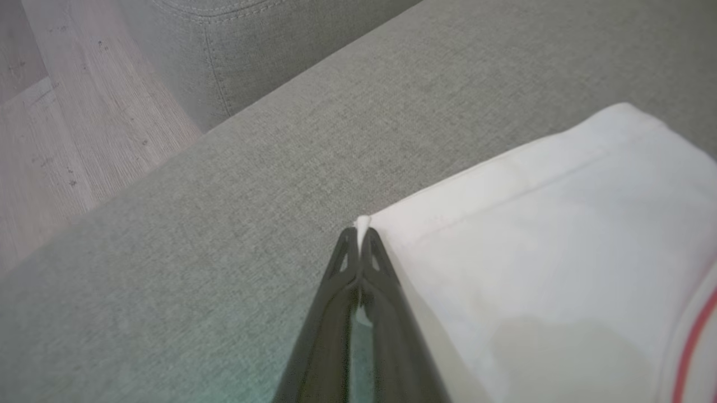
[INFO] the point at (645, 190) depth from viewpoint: 4.3 inches
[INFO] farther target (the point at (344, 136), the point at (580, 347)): the point at (344, 136)
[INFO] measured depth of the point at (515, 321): 3.8 inches
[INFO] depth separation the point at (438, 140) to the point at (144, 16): 4.3 inches
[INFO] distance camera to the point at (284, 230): 4.5 inches
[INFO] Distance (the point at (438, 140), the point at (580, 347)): 3.8 inches
